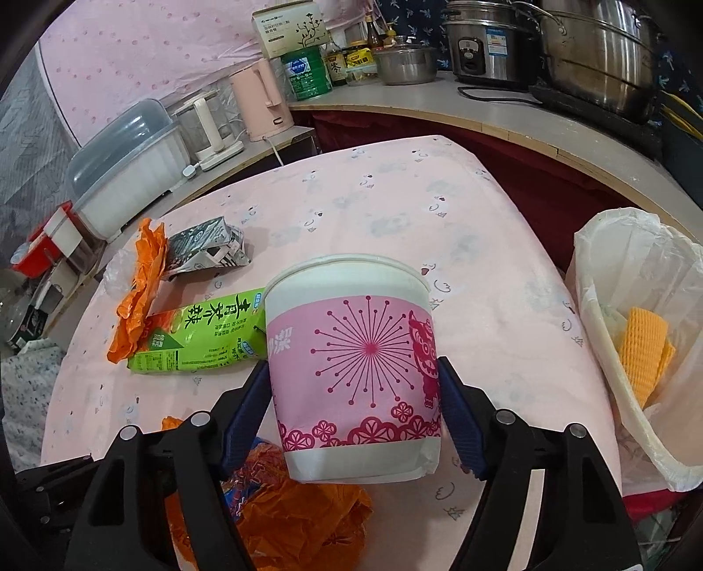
Q: please estimate depth for pixel (427, 264)
In cm, please. Leave out the unit.
A: 19.0
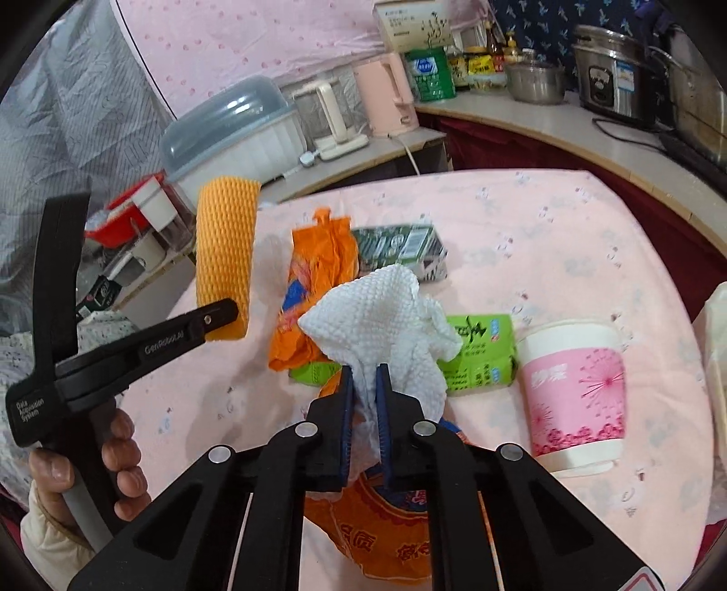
Q: please estimate depth for pixel (348, 434)
In cm, please. Leave out the unit.
A: 7.9
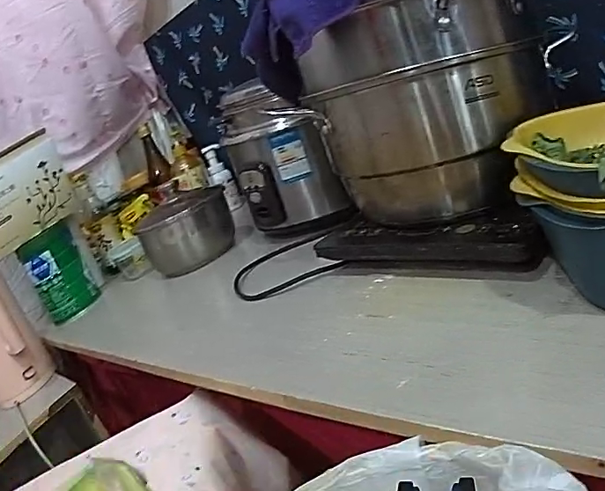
Q: please estimate depth for pixel (471, 238)
In cm, please. Leave out the unit.
A: 52.4
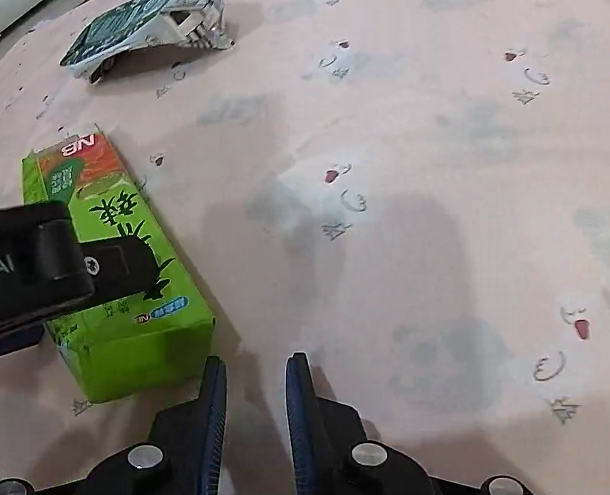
Q: please estimate depth for pixel (414, 119)
In cm, please. Leave out the unit.
A: 17.3
